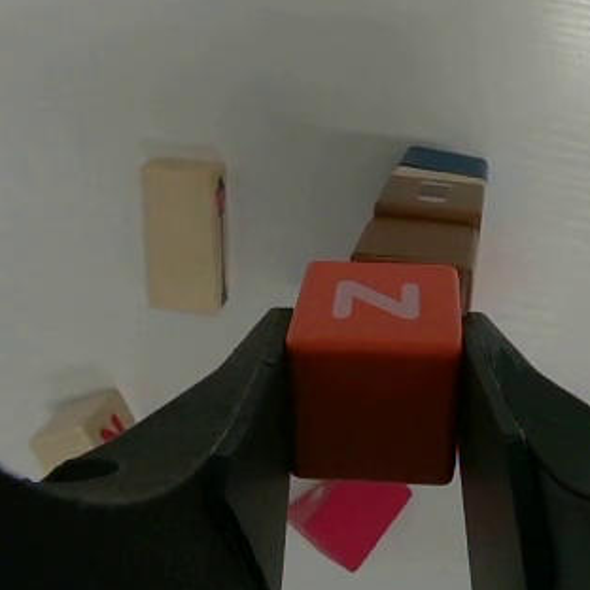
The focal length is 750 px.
The actual length of the pale wood block at pixel x=180, y=188 is close to 0.061 meters.
In terms of distance to the camera, between the brown block at pixel x=433, y=197 and the red-orange cube the larger belongs to the brown block.
The width across the pale wood block at pixel x=180, y=188 works out to 0.031 meters.
